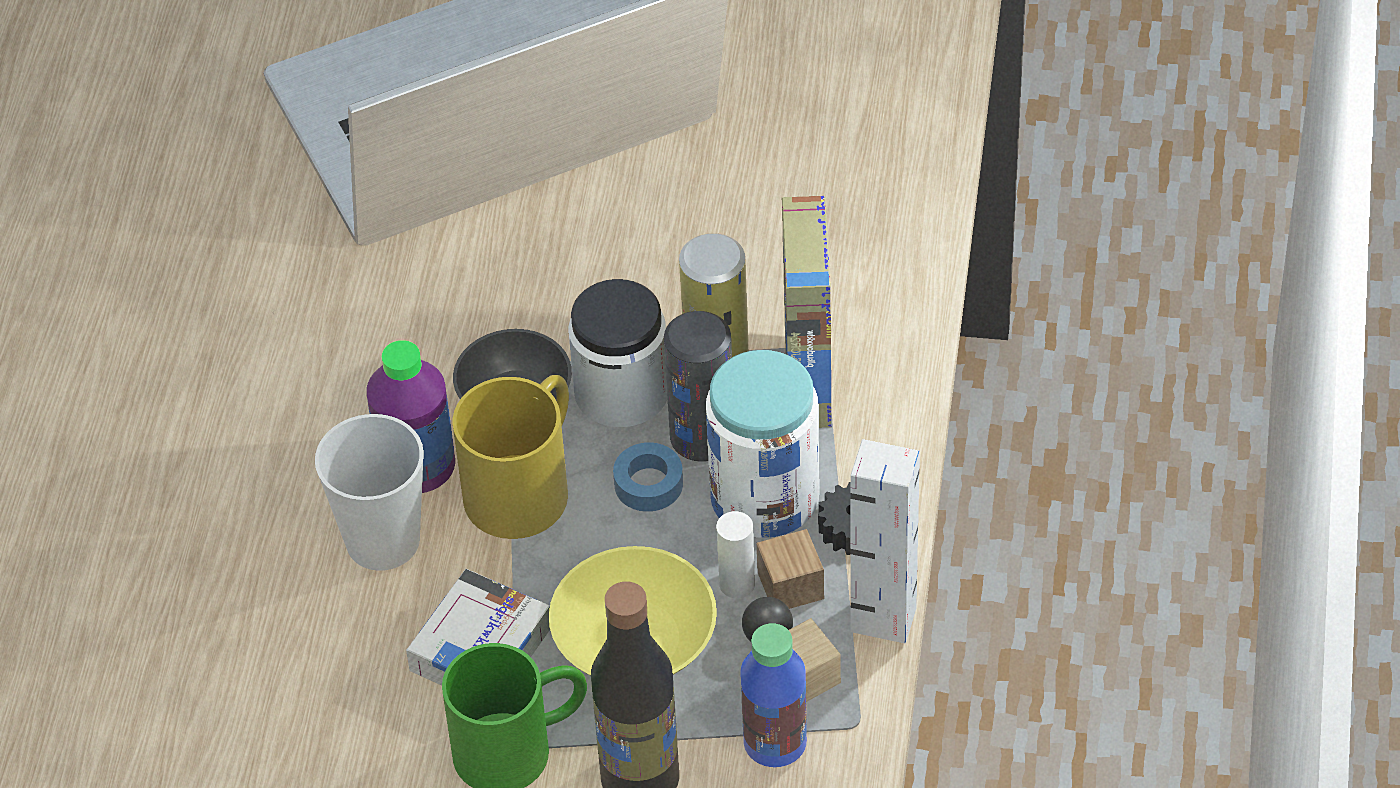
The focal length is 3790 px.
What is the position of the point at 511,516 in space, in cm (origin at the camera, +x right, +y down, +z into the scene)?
(-14.9, 9.7, 299.7)

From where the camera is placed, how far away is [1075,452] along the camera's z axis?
4026mm

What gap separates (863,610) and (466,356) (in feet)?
1.363

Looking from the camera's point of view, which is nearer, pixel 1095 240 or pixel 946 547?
pixel 946 547

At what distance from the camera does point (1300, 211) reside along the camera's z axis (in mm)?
3712

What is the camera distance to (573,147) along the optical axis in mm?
3237

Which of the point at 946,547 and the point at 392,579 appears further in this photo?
the point at 946,547

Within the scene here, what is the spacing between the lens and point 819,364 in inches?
118.74

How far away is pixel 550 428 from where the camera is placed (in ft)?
9.895

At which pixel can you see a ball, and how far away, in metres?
[765,615], 2.917 metres

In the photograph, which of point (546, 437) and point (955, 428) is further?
point (955, 428)

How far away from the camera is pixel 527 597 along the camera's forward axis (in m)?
2.946

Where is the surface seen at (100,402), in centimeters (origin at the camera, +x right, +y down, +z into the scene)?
(-49.4, 0.7, 312.5)

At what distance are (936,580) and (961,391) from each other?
0.831ft

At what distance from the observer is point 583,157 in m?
3.259

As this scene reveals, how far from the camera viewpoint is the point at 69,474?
3.078 m

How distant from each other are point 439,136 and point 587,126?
0.153m

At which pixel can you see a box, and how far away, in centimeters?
(476,624), 293.2 centimeters

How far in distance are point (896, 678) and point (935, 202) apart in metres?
0.493
